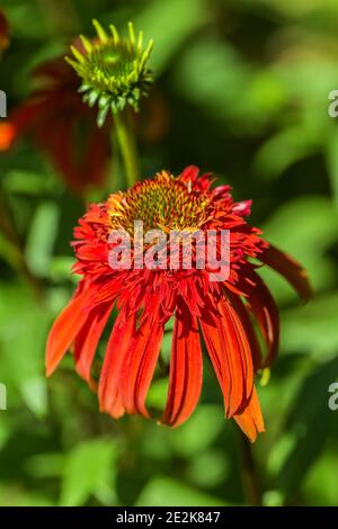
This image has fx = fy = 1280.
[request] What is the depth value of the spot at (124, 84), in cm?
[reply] Around 38.2 cm.
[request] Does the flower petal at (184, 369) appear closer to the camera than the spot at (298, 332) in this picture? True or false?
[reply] True.
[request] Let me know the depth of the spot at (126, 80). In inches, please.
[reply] Around 15.0 in.
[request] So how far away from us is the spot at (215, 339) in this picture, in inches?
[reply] Around 14.1 in.
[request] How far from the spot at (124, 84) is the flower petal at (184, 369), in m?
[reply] Around 0.088 m.
